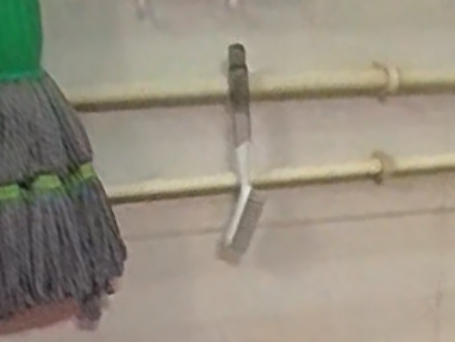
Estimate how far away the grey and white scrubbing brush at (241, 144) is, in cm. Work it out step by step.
Edges: (244, 47), (236, 263)
Real size parallel to the image plane: about 25.5 cm
Size in pixels = sqrt((244 - 236)^2 + (263 - 47)^2) = 216 px
Focal length: about 930 px
Distance = focal length * real size / size in pixels = 930 * 25.5 / 216 = 109.8 cm
